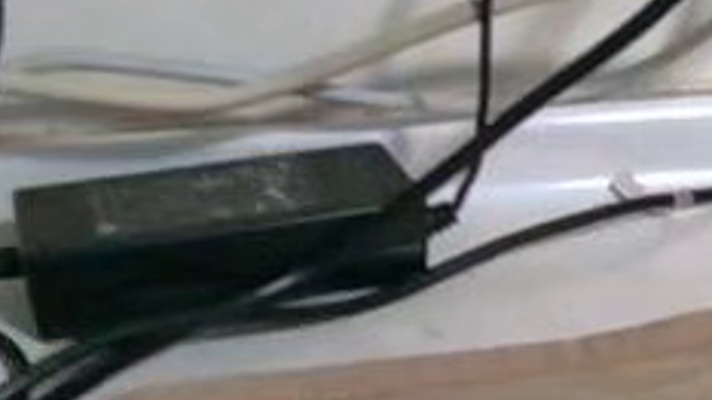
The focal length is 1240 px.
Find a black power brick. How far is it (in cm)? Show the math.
Pixel: (160, 242)
Edges: (19, 267), (428, 209)
Apparent span = sqrt((428 - 19)^2 + (267 - 209)^2) = 413 px
Real span ≈ 13.6 cm
Depth = focal length * real span / apparent span = 1240 * 13.6 / 413 = 40.8 cm
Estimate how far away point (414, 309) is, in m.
0.429
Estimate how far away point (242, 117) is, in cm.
44.2
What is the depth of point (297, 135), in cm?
44.7
